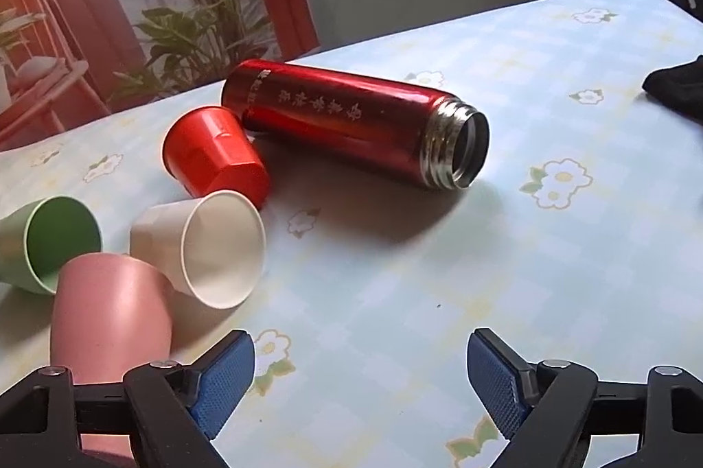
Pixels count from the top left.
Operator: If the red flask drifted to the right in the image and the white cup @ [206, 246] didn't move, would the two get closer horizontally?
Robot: No
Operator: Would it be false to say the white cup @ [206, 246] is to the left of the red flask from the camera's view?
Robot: No
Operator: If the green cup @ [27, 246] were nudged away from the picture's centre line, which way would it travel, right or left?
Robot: Left
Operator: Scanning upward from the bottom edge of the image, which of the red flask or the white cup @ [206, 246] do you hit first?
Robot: The white cup
